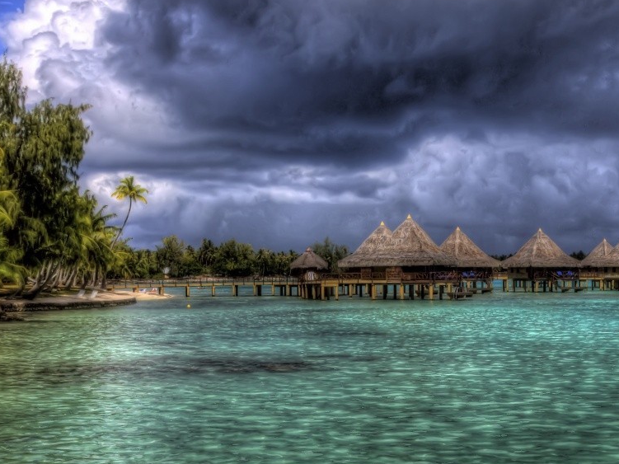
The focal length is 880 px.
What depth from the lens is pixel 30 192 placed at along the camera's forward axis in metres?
41.7

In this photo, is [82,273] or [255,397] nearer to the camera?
[255,397]

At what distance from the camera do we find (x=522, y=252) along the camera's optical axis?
227 ft

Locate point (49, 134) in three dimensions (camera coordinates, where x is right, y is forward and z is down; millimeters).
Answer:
(-10960, 40996, -4070)

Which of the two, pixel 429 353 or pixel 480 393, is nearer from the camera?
pixel 480 393

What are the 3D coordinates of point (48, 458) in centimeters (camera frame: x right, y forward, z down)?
(-274, 983, 245)

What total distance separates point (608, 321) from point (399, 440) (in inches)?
991

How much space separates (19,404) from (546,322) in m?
22.9

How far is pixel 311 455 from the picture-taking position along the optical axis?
966 centimetres

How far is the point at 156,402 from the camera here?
1397 cm

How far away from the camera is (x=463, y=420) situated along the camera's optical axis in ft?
38.2

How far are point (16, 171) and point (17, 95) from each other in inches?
128

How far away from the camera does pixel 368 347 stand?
23125 millimetres

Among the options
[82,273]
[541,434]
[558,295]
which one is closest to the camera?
[541,434]

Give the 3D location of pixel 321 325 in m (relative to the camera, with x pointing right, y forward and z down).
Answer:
(0.53, 32.36, 3.48)

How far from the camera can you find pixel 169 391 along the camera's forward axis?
1529 cm

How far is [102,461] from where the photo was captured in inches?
380

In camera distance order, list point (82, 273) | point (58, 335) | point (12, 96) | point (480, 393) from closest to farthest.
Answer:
point (480, 393)
point (58, 335)
point (12, 96)
point (82, 273)

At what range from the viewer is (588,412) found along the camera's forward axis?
39.2 feet

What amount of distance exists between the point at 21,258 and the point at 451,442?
124 feet

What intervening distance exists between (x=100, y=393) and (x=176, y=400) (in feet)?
5.42

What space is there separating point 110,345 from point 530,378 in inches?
513

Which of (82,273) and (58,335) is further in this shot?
(82,273)
